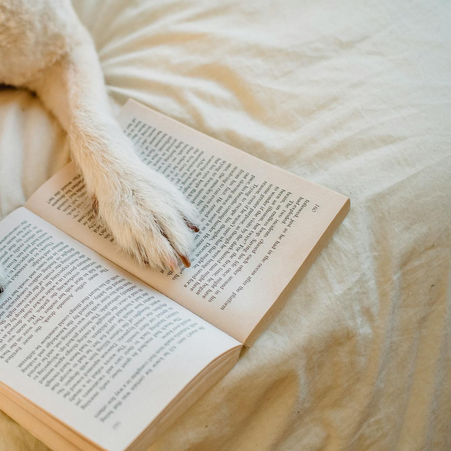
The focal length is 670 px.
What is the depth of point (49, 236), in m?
0.447
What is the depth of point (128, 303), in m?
0.408
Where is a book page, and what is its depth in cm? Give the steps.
Position in the image: (231, 222)
Edge pixels: (61, 170), (312, 257)
Size in the image = sqrt((312 - 61)**2 + (257 - 170)**2) = 266 px
Physical size ~ 17.5 cm
Depth = focal length * physical size / size in the image = 670 * 17.5 / 266 = 44.1 cm
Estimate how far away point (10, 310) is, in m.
0.417
